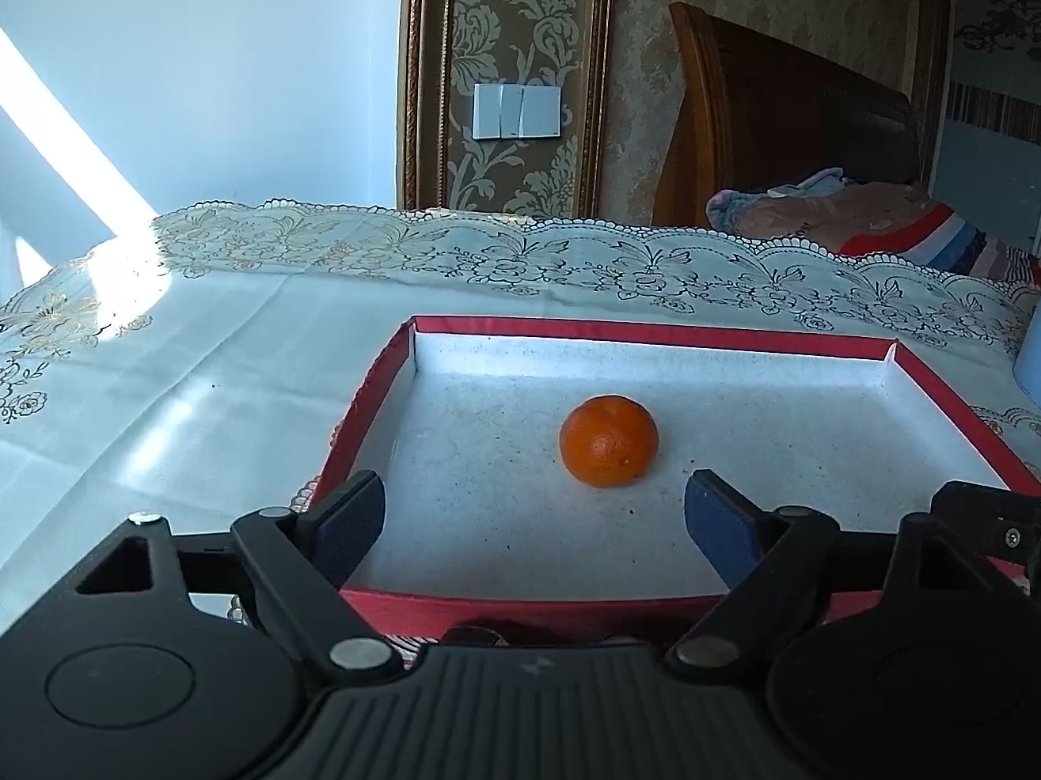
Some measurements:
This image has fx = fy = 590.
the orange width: 1.7 inches
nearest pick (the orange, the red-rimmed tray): the orange
